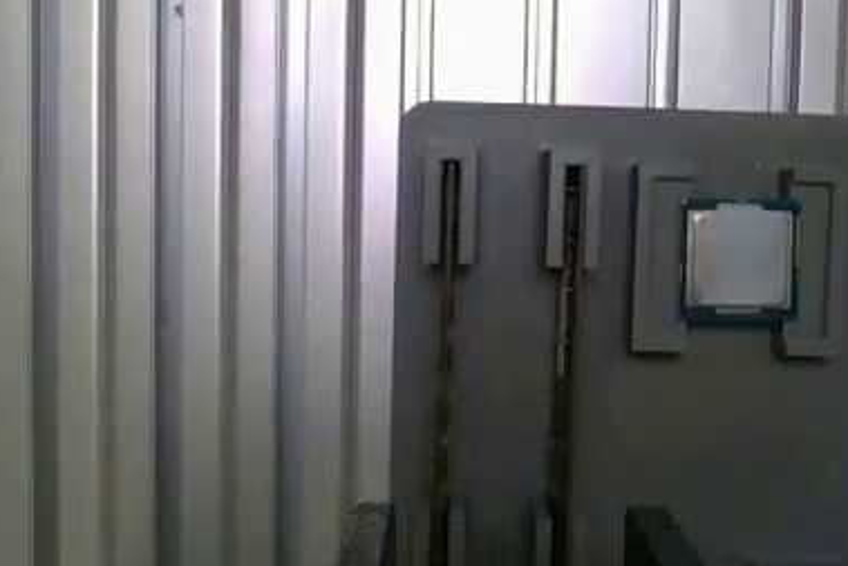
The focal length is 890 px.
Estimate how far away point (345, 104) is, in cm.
28.2
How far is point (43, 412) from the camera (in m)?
0.288
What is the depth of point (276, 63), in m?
0.281
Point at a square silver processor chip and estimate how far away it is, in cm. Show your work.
Position in the image: (739, 258)
Edge pixels: (738, 315), (741, 201)
Size in pixels = √((741 - 738)² + (315 - 201)²) = 114 px
Real size ≈ 3.4 cm
Distance from the camera = focal length · real size / size in pixels = 890 · 3.4 / 114 = 26.5 cm
